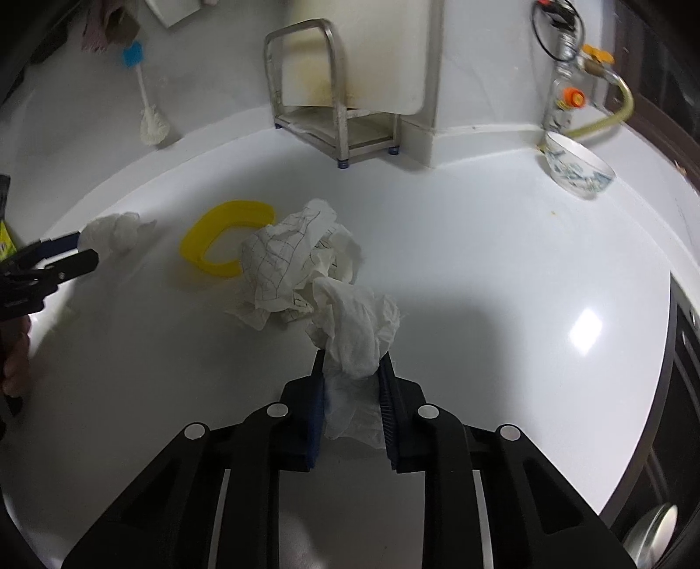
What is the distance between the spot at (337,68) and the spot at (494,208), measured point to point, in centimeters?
19.7 centimeters

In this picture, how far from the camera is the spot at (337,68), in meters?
0.175 meters

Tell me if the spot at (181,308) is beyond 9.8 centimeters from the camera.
Yes

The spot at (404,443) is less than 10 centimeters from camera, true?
Yes

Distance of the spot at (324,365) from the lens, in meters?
0.108 meters

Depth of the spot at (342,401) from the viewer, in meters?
0.112 meters

